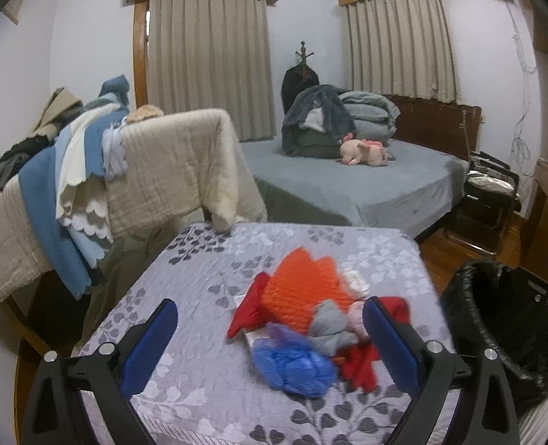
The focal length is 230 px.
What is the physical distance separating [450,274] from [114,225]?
60.77 inches

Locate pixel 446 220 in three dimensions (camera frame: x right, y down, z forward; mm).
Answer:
(1416, -30, 1515)

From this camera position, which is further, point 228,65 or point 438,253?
point 228,65

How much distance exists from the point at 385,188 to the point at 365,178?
0.453 ft

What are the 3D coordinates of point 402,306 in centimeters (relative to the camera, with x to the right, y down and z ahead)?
(18.1, 11.6, 27.1)

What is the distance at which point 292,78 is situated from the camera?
254.6cm

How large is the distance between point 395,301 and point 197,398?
28.8 cm

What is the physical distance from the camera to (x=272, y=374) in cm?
21.0

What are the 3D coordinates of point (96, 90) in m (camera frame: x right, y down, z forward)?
(-1.751, -1.347, 1.509)

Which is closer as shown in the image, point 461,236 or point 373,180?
point 373,180

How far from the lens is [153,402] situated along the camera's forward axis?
190 mm

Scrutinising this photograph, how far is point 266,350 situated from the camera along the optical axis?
0.22 m

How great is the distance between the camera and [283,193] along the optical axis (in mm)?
1029

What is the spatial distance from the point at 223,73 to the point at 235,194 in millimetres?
2313

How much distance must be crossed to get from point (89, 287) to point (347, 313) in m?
0.52

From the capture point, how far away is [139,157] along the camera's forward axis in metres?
0.46

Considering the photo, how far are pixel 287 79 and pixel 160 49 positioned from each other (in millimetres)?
1614

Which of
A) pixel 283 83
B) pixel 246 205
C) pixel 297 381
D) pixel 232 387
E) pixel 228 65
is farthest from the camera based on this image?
pixel 283 83

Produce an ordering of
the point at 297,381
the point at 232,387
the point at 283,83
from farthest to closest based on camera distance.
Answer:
the point at 283,83 → the point at 232,387 → the point at 297,381

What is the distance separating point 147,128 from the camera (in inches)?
17.85

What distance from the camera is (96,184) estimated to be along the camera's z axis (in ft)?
1.23

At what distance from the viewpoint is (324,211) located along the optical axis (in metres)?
0.82
